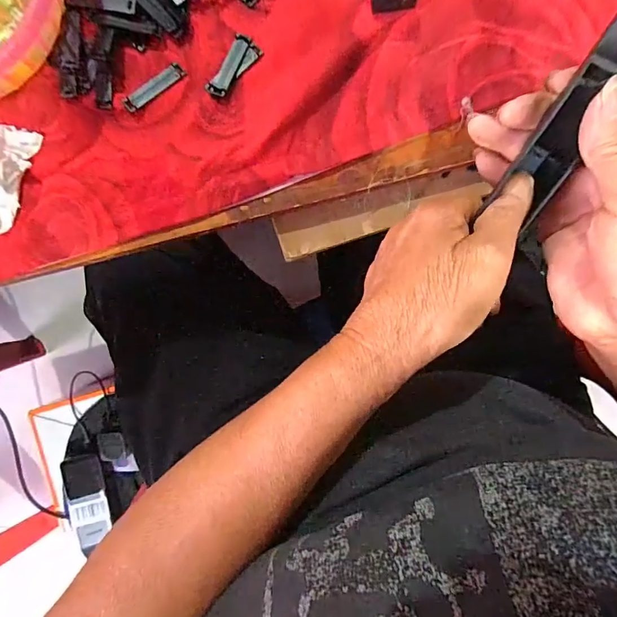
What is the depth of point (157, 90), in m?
0.282
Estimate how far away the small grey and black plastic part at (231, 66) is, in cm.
28.7
